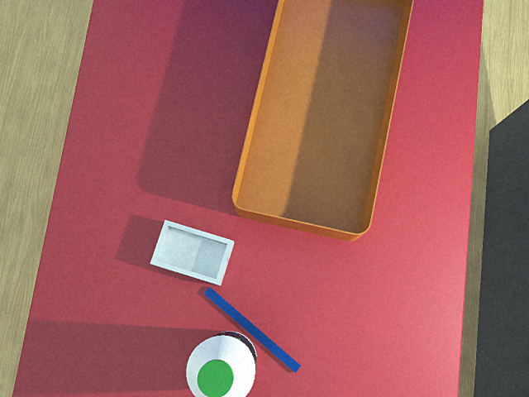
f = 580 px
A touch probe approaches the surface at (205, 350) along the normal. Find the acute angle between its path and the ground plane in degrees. 26 degrees
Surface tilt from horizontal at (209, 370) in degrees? 0 degrees
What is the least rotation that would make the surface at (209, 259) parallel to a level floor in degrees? 0 degrees
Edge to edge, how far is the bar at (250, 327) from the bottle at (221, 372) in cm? 0.6 cm
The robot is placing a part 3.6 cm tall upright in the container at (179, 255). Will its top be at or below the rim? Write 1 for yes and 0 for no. 0
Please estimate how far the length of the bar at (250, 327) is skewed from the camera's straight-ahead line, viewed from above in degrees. 50 degrees
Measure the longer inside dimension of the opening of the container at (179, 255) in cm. 7.3 cm
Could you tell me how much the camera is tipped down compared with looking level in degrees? 79 degrees
